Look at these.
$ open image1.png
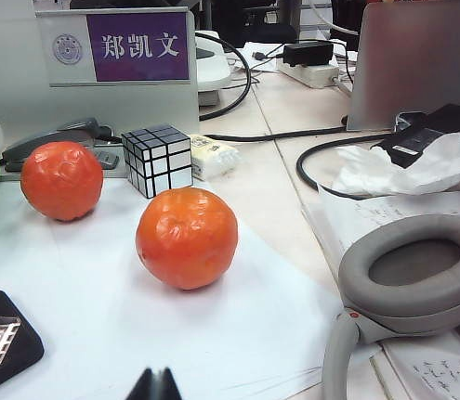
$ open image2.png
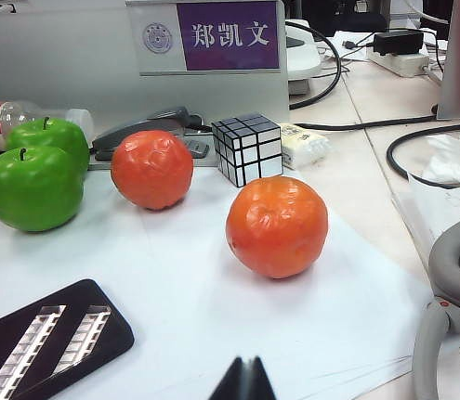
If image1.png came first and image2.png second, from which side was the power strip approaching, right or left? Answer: left
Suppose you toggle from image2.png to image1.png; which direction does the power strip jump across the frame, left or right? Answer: left
